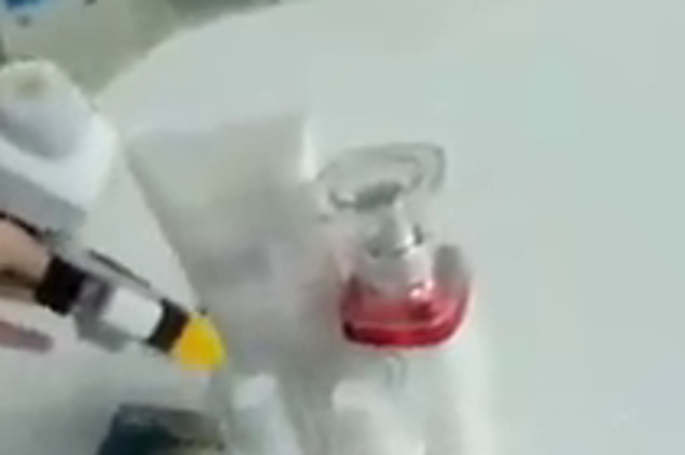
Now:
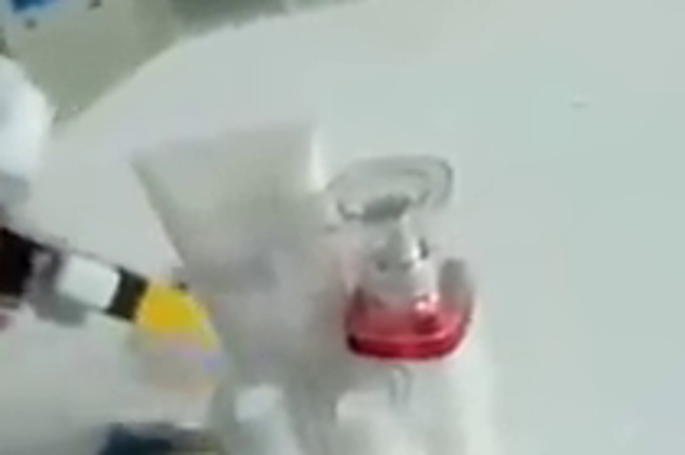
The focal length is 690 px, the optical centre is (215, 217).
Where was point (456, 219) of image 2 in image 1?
[449, 204]
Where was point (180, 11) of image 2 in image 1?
[175, 4]
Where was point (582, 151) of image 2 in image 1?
[578, 135]
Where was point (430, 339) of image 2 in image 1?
[425, 326]
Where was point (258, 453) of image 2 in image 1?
[255, 444]
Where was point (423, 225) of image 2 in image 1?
[417, 211]
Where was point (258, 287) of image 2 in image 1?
[252, 278]
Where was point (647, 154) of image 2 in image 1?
[643, 137]
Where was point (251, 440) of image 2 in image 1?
[248, 431]
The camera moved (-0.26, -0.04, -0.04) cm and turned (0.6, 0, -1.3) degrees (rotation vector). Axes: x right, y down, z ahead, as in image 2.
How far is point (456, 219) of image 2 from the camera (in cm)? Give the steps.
Match in image 1: (449, 204)
Lens distortion: too large to triangulate
Depth ≈ 47.0 cm
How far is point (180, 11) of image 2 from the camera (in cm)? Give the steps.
Match in image 1: (175, 4)
Lens distortion: too large to triangulate
Depth ≈ 224.2 cm
